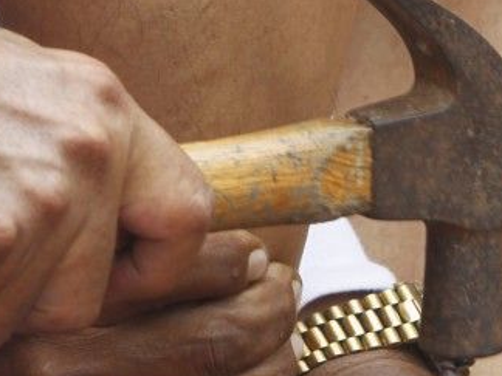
How broad is the gold wristwatch? 2 cm.
For this image, determine the depth of the gold wristwatch. 112 cm.
